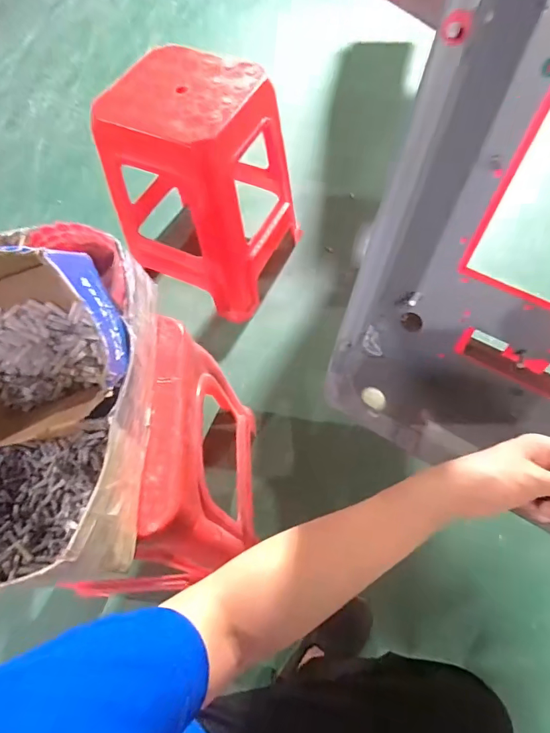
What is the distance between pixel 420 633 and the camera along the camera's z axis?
79.0cm

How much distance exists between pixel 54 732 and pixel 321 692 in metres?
0.339

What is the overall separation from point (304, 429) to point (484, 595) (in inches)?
19.28

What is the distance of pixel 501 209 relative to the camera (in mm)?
1329

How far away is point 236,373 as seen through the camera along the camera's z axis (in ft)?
3.391

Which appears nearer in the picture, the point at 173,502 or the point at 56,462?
the point at 56,462

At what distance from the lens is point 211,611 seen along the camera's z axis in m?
0.290

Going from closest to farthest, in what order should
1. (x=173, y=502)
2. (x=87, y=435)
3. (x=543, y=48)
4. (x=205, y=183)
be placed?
1. (x=543, y=48)
2. (x=87, y=435)
3. (x=173, y=502)
4. (x=205, y=183)

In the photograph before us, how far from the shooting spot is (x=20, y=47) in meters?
1.955

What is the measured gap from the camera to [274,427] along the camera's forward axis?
0.948 meters

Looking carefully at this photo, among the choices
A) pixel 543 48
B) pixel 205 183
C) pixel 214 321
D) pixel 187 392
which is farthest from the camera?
pixel 214 321

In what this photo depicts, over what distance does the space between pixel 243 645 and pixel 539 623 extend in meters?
0.773

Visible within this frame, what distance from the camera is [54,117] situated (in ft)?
5.198

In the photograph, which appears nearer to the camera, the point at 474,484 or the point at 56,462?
the point at 474,484

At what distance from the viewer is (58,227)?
45.1cm

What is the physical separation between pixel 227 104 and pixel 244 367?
56.1 centimetres

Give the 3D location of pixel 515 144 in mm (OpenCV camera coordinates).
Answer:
(191, -177, 331)

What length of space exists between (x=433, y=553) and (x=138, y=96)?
3.547ft

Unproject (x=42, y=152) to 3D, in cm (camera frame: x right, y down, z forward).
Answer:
(-86.7, -80.0, 155.0)

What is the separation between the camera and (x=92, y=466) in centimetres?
39.5

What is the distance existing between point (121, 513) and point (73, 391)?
5.20 inches

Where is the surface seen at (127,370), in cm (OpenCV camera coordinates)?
(-14.6, 0.4, 41.2)

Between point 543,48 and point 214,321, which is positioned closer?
point 543,48
